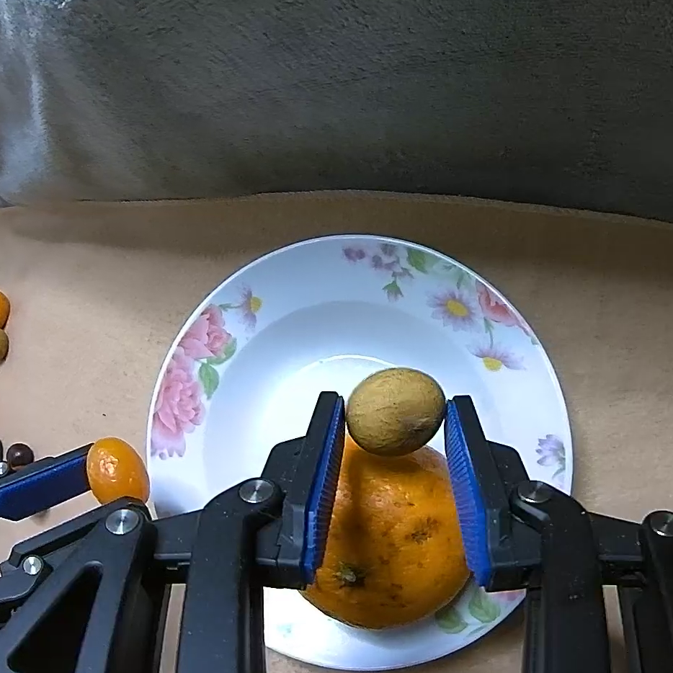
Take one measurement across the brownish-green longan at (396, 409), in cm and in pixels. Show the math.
Physical span ≈ 2.5 cm
Endpoints: (396, 367), (396, 457)
Span in pixels = 457 - 367 = 90 px
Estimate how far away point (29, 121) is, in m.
0.159
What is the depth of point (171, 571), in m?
0.063
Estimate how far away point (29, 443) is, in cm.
23.2
